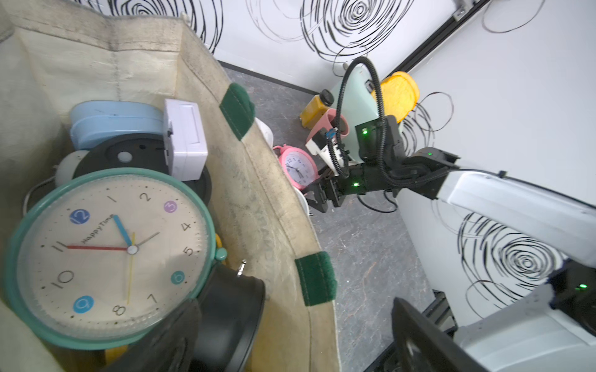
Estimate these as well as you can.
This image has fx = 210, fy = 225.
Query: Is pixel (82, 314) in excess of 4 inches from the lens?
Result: Yes.
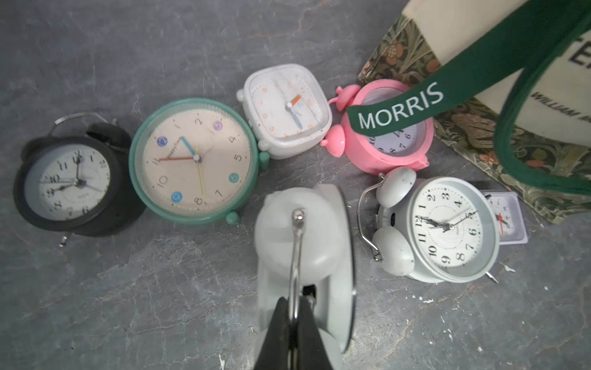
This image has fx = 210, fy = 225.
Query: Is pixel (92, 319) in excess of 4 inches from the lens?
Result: Yes.
